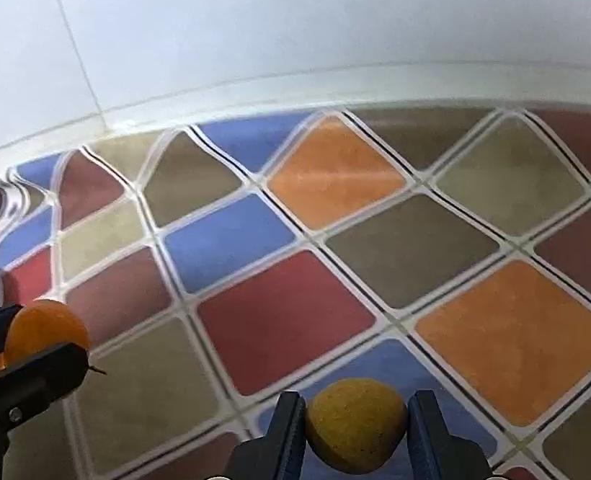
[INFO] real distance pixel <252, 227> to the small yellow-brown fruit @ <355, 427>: 17.6 centimetres
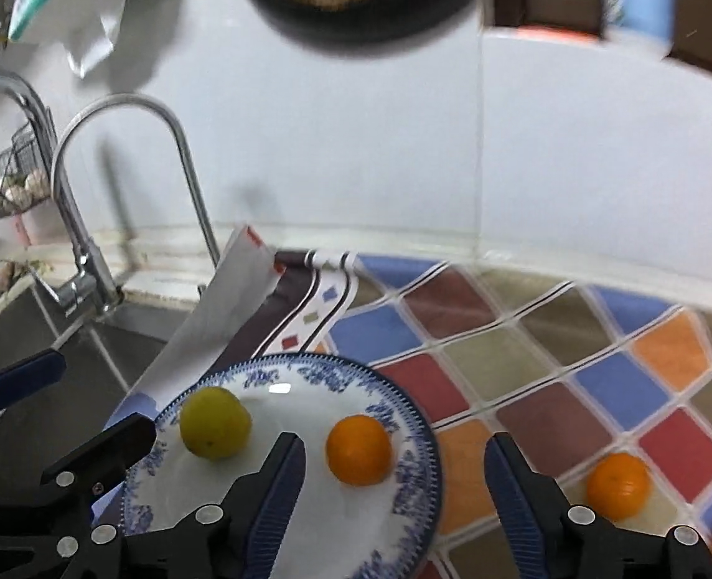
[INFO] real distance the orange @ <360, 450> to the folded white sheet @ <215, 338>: 19.4 centimetres
